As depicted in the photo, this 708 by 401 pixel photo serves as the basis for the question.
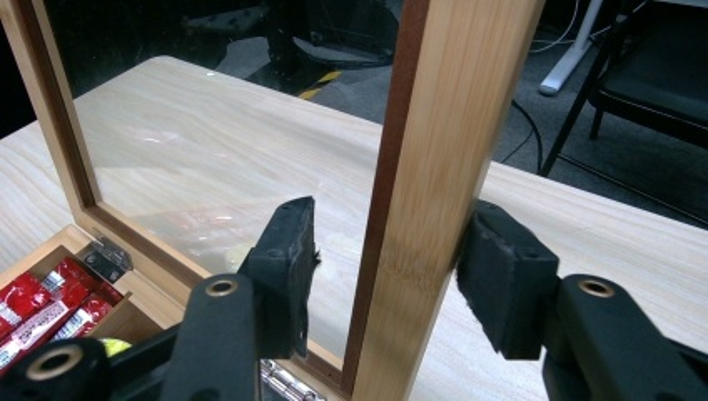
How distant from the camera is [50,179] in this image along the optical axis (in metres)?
0.372

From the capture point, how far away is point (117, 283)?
0.196m

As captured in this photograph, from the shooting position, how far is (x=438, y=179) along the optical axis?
7.7 cm

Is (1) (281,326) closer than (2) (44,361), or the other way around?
(2) (44,361)

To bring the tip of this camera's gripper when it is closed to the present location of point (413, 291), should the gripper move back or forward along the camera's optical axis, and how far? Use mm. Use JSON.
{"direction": "back", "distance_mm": 20}

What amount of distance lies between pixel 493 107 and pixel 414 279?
0.046 m

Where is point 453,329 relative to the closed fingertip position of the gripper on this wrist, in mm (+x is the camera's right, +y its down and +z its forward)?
(58, 77, 128)

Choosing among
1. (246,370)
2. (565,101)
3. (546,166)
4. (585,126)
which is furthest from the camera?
(565,101)

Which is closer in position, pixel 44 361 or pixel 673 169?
pixel 44 361

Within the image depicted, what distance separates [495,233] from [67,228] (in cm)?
25.6

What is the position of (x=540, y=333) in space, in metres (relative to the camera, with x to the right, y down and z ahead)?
(0.037, 0.026, 0.072)

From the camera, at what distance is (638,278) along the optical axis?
0.255 m

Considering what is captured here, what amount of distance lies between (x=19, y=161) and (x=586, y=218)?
568mm

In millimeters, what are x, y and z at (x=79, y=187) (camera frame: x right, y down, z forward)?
(-157, -8, 206)

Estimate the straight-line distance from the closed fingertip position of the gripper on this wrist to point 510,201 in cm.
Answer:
23.3

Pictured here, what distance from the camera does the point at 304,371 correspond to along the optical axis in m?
0.149

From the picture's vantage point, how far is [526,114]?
1.377m

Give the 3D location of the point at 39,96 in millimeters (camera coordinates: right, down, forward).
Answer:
(-155, -52, 178)

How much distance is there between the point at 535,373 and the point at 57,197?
43.6 centimetres

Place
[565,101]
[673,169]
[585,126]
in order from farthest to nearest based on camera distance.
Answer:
[565,101], [585,126], [673,169]

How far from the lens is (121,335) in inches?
7.48

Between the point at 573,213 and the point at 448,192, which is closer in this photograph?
the point at 448,192

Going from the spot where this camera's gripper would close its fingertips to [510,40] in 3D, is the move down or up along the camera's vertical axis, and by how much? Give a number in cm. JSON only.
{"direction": "up", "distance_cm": 3.5}

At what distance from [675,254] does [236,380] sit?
1.092 feet

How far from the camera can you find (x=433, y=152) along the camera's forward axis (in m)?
0.074

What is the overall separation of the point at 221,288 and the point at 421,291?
0.049m

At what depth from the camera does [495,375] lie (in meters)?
0.221
